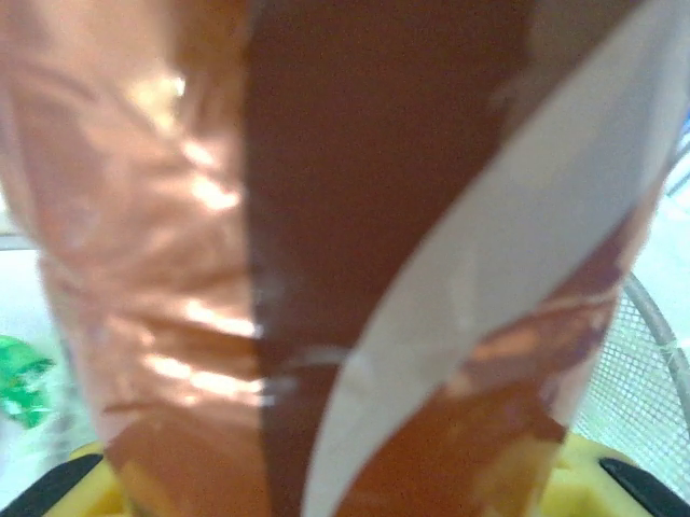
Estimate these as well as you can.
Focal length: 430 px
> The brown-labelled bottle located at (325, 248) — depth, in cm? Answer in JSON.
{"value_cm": 5.6}
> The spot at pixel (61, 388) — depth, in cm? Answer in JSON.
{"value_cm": 17.3}
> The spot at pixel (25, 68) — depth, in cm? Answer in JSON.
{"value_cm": 7.8}
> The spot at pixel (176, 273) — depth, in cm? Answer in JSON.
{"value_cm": 6.4}
